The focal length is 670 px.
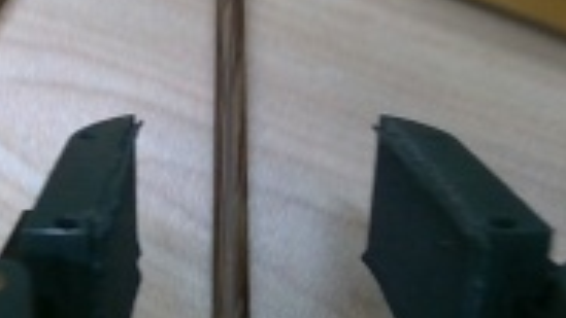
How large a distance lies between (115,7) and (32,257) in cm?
8.2

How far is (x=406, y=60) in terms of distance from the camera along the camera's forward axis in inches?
5.45

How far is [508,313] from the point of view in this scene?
2.93 inches

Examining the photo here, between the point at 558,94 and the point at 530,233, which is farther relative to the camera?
the point at 558,94

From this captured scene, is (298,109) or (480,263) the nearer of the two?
(480,263)

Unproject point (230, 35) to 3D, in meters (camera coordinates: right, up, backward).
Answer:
(-0.011, 0.026, -0.137)

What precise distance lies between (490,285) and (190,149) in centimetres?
7.0

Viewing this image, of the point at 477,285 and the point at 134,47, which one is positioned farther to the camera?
the point at 134,47

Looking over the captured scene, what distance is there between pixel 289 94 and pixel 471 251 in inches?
2.67

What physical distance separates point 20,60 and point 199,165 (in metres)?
0.04

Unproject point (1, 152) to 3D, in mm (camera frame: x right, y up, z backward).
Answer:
(-55, 1, -126)

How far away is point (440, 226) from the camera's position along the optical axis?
3.13 inches

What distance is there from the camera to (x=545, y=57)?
14.0 centimetres

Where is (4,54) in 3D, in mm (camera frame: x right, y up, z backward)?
(-58, 22, -134)

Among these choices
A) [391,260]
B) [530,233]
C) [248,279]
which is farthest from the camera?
[248,279]

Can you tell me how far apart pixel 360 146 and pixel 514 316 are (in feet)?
0.20

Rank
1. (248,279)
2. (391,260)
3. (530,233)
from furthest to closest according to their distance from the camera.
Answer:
(248,279) → (391,260) → (530,233)

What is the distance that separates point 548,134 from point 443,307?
68mm

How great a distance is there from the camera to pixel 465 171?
0.08m

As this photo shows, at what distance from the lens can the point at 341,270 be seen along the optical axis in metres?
0.12

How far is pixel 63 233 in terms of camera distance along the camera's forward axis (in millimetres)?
69

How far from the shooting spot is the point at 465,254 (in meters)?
0.07

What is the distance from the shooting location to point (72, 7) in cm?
13.8
